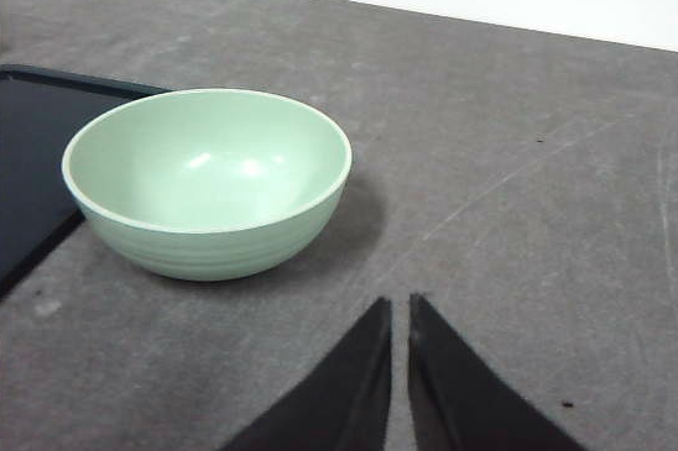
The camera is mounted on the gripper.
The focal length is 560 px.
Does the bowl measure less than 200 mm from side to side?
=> yes
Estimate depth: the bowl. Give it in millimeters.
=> 348 mm.
